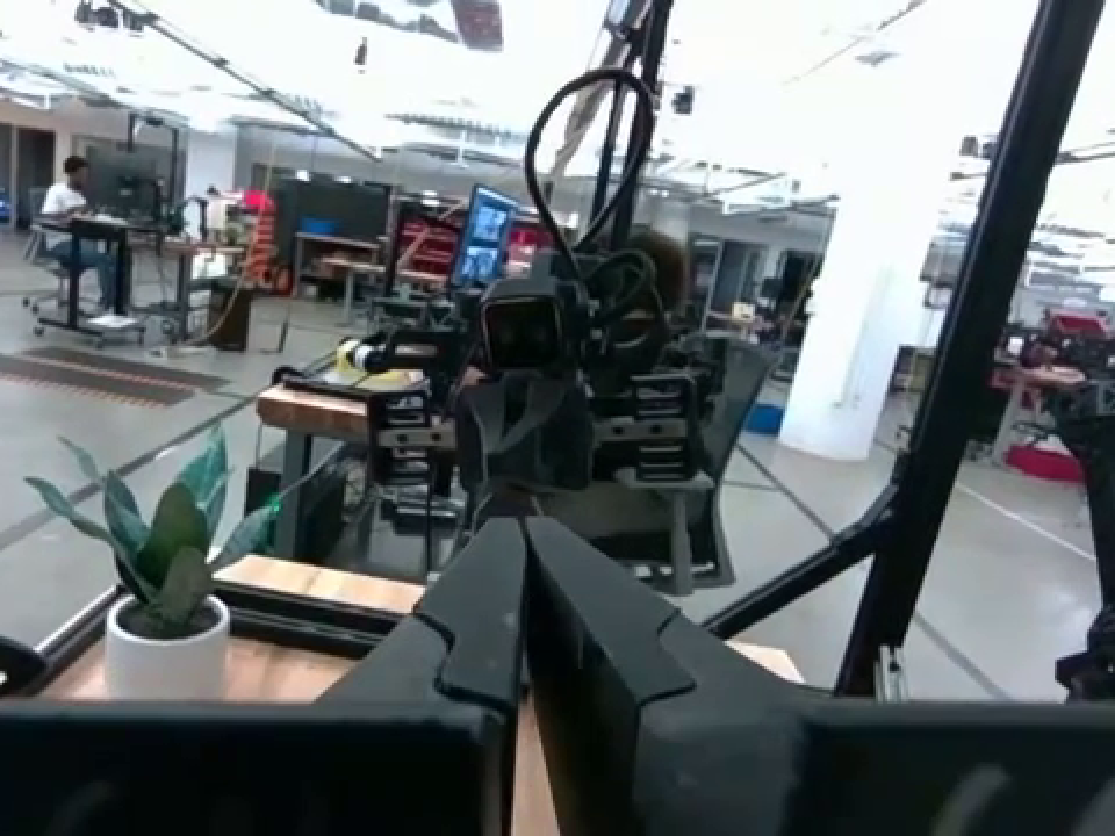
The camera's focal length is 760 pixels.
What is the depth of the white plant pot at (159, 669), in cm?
58.4
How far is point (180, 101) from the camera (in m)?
5.115
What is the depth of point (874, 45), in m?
4.516
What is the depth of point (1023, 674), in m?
2.742
